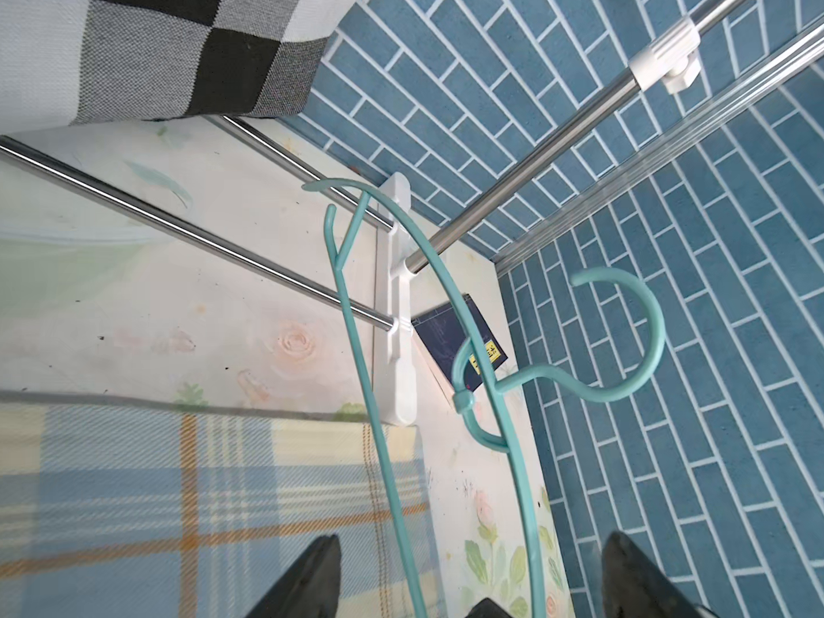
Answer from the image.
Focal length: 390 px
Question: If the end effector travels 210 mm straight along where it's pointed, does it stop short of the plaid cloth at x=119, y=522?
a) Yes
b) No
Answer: b

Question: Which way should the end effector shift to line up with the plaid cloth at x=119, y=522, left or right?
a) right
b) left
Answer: b

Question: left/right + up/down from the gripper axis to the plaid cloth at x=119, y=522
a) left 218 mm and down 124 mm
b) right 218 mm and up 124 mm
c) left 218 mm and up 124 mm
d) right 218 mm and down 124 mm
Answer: a

